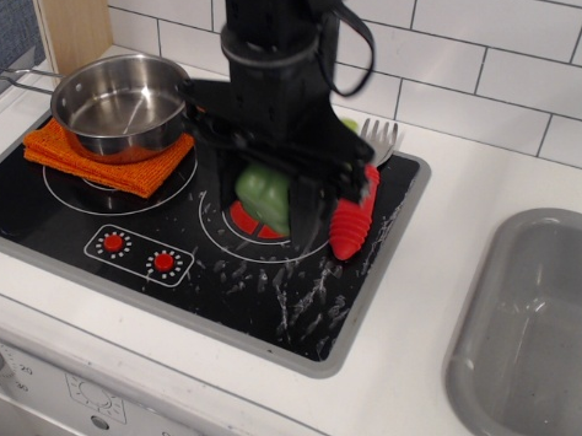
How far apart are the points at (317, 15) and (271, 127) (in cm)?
5.7
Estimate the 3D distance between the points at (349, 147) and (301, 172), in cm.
2.9
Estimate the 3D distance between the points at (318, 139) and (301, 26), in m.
0.05
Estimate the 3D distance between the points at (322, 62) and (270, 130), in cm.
3.7
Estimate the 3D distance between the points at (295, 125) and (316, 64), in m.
0.03
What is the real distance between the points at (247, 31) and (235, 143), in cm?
7.3
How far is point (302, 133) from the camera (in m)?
0.33
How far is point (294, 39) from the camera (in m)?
0.29
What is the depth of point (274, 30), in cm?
28.5
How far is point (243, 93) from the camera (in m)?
0.32
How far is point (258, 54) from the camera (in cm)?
29.4
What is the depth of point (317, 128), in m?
0.33
